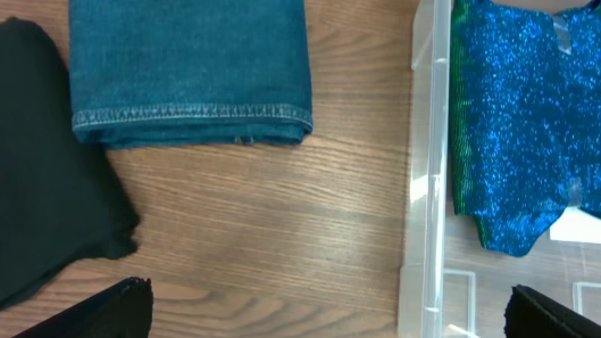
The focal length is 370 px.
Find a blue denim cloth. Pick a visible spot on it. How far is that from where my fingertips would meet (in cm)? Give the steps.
Where the fingertips would meet: at (324, 299), depth: about 9.5 cm
Blue denim cloth: at (191, 72), depth: about 31.6 cm
Ahead = object depth - fingertip depth = 31.6 - 9.5 = 22.1 cm
Right of the fingertips: about -11.6 cm
Down from the fingertips: about -11.6 cm
Distance = sqrt(ahead^2 + right^2 + down^2) = sqrt(22.1^2 + (-11.6)^2 + (-11.6)^2) = 27.5 cm
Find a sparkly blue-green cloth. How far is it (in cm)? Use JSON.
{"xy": [559, 146], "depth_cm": 33.7}
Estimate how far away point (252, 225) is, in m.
0.351
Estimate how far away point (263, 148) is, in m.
0.366
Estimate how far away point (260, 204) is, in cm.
35.5
